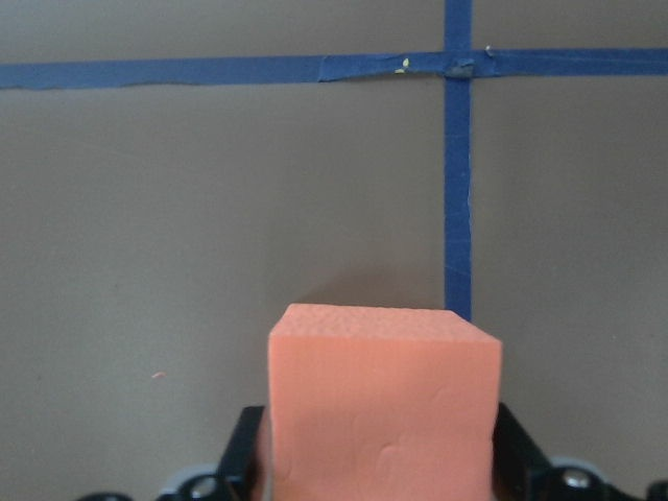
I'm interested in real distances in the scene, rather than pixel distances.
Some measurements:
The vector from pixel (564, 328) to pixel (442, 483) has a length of 9.0 centimetres.
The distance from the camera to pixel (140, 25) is 17.6 centimetres.
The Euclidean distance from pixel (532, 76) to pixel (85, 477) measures 22.3 centimetres.
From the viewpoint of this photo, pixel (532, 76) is 17.7 centimetres away.
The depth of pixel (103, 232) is 17.8 centimetres.
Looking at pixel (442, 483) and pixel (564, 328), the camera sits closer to pixel (442, 483).
